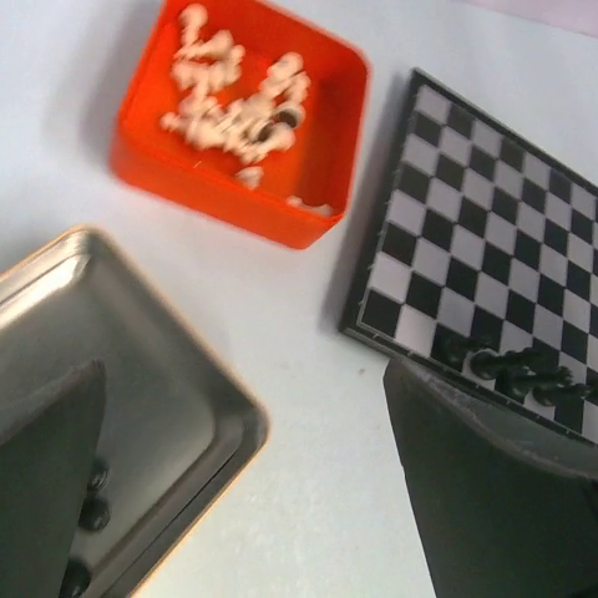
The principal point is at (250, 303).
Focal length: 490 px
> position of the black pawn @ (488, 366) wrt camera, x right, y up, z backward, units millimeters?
(201, -54, -410)
